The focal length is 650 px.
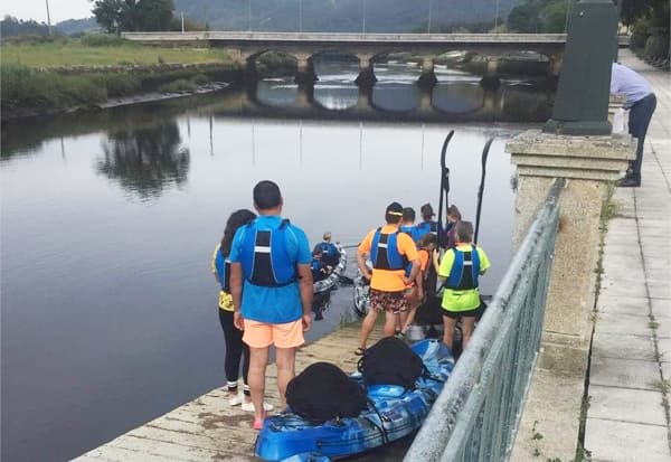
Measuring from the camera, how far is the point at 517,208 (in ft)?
14.3

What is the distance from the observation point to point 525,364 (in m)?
3.26

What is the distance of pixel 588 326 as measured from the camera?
15.6 ft

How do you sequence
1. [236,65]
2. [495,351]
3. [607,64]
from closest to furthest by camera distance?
[495,351] → [607,64] → [236,65]

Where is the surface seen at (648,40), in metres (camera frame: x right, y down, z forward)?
(23.80, -14.48, 49.84)

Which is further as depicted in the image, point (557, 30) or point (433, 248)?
point (557, 30)

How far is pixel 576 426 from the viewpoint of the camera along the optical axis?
365 cm

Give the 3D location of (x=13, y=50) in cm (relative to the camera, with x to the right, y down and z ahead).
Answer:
(-2488, -1393, 5066)

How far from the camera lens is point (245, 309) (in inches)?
193

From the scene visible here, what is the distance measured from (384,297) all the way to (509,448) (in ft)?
14.0

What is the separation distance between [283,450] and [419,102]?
4575cm

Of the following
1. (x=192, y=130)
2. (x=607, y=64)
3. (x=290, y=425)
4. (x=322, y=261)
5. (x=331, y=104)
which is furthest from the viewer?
(x=331, y=104)

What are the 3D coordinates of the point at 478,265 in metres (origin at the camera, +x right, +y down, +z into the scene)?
(1.35, 0.33, 6.21)

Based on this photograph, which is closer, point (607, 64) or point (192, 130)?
point (607, 64)

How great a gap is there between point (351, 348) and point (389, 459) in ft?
9.84

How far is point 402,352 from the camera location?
566 centimetres

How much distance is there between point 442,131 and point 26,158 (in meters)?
20.3

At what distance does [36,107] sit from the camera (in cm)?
3606

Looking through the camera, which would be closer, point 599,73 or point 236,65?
point 599,73

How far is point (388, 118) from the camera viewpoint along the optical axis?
40.9 meters

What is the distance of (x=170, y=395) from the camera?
31.2 ft

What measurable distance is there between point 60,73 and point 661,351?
44.1m

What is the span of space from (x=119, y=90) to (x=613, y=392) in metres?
45.1
